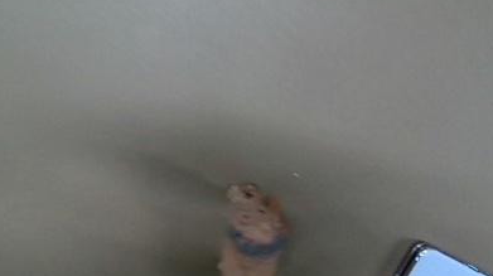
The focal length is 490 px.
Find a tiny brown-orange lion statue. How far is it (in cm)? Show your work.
Pixel: (252, 275)
Opposite edges: (220, 262), (276, 268)
Size in the image = √((276 - 220)² + (268 - 262)²) = 56 px
Real size ≈ 3.3 cm
Depth = focal length × real size / size in the image = 490 × 3.3 / 56 = 28.9 cm
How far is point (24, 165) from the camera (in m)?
0.311
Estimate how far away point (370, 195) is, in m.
0.324
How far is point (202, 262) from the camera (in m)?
0.327
